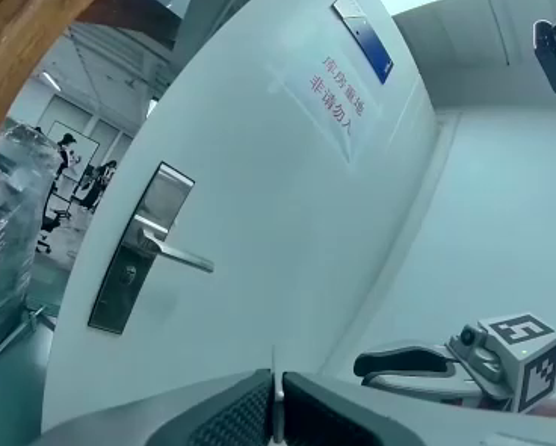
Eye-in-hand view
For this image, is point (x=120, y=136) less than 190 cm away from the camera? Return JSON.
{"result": false}
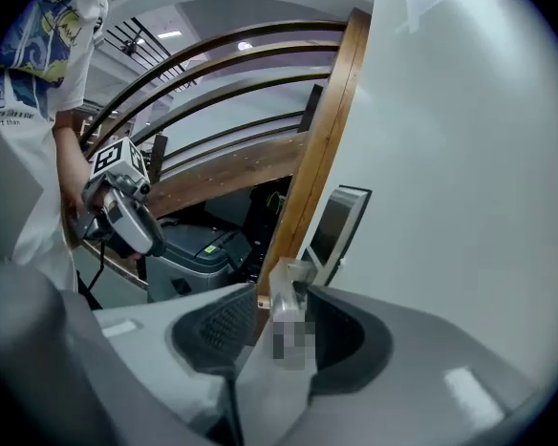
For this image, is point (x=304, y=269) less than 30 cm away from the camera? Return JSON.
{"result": true}
